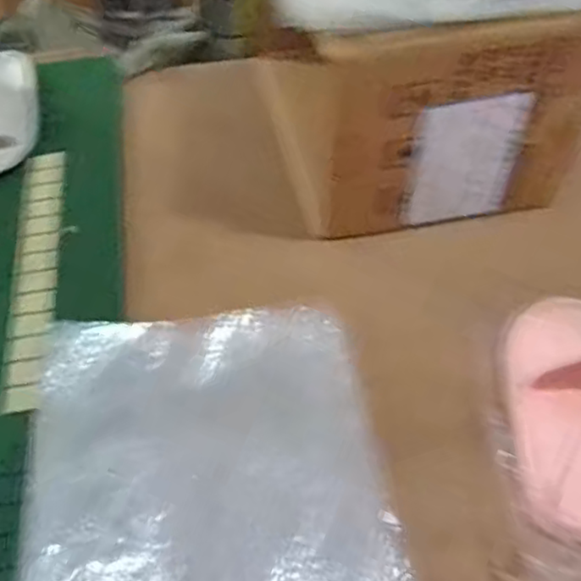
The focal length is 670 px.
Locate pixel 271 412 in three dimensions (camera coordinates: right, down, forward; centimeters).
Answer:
(-1.9, 11.6, 63.0)

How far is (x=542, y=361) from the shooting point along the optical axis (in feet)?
2.090

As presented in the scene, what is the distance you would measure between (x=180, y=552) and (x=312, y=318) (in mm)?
261

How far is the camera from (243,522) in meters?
0.569

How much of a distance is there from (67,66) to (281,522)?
2.432 feet

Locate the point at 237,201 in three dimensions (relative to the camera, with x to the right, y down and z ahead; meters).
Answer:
(-0.069, -0.112, 0.853)

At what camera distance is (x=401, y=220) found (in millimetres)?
760

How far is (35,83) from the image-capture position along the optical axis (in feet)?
3.077

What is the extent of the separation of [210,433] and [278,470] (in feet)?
0.240

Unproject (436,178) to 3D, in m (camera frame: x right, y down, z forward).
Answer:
(0.152, -0.118, 0.730)

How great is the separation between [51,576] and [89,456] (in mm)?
106

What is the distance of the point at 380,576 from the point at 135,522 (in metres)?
0.206

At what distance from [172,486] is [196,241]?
32.0cm

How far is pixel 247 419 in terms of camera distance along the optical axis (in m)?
0.629

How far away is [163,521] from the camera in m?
0.564

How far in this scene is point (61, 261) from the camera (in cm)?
73.4

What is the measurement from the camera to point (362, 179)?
70.8 cm

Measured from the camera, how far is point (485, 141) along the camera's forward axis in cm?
71.4
